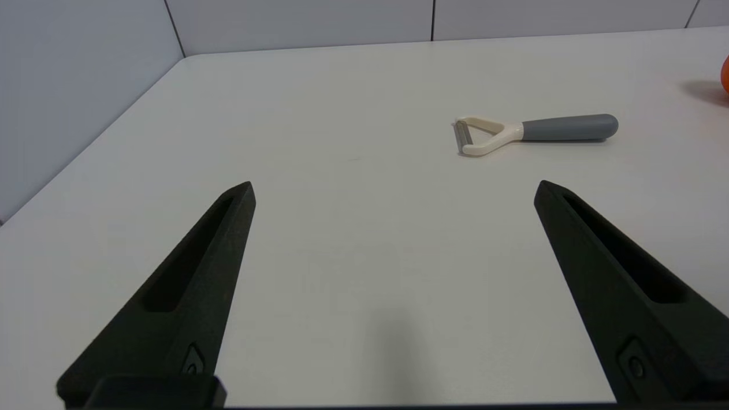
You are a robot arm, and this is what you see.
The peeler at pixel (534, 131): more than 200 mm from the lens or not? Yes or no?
Yes.
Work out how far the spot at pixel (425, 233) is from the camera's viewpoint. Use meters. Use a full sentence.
Measured from the camera, the spot at pixel (425, 233) is 0.267 m away.
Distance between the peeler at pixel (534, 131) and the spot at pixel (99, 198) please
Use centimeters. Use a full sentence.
The straight-line distance between the peeler at pixel (534, 131) and the spot at pixel (99, 198) is 39.0 cm.
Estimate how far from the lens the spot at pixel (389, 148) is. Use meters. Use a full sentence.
Along the camera's viewing axis, the spot at pixel (389, 148) is 0.356 m out.
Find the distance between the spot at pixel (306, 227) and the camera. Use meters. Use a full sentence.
The distance from the camera to the spot at pixel (306, 227) is 0.279 m.
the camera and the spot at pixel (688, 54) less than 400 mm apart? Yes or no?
No.
